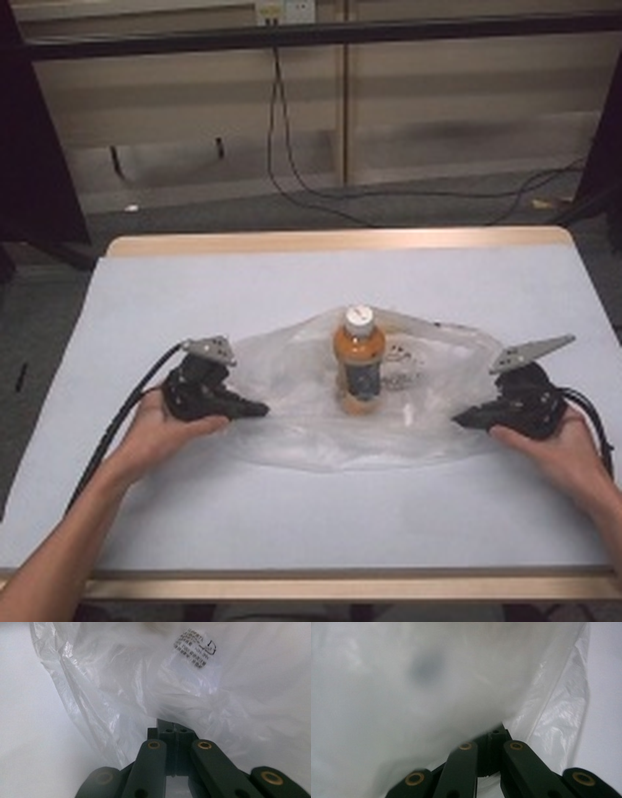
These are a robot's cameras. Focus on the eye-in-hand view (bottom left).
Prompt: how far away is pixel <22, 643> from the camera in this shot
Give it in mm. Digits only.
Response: 212

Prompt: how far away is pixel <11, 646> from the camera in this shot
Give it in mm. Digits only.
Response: 214

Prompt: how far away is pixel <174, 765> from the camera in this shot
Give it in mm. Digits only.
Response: 82

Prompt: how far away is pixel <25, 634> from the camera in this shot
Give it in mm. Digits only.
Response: 219

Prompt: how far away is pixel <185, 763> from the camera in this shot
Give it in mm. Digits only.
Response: 81

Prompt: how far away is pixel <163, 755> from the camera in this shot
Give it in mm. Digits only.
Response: 65

